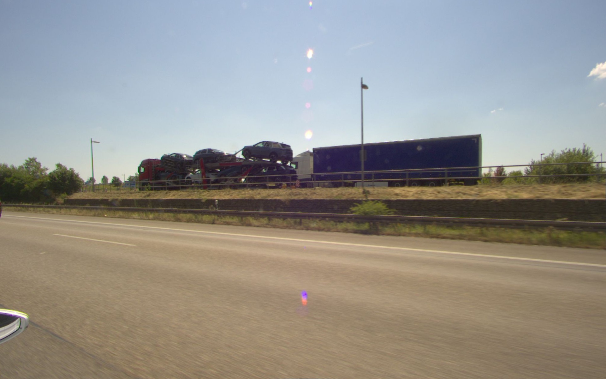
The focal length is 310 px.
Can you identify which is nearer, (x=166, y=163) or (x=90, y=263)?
(x=90, y=263)

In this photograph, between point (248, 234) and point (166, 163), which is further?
point (166, 163)

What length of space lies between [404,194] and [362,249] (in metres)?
7.69

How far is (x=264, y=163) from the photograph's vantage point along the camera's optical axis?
84.0ft

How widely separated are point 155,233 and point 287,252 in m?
7.42

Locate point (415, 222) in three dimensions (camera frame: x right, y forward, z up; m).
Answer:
(4.51, 12.44, -1.04)

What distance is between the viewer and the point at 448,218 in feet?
47.5

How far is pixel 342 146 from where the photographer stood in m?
27.4

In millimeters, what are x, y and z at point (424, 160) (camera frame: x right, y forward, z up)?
(9270, 23779, 2582)

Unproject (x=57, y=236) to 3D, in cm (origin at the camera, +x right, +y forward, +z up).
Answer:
(-982, 1236, -156)

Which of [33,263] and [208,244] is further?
[208,244]

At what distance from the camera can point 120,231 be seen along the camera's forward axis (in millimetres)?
14112

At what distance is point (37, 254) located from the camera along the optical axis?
842 centimetres

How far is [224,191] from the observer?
2423 centimetres

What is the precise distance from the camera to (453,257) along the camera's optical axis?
26.8 ft

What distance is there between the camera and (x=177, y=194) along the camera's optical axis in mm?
26666

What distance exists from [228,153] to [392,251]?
2245cm

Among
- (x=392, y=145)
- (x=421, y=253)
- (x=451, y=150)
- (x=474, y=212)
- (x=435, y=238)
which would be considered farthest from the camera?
(x=392, y=145)

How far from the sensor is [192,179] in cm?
3073

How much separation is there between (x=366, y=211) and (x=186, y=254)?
25.0 feet

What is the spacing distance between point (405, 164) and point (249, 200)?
1253 centimetres

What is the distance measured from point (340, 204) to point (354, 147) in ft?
35.0

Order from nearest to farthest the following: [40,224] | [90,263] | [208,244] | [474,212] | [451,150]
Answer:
[90,263] → [208,244] → [474,212] → [40,224] → [451,150]
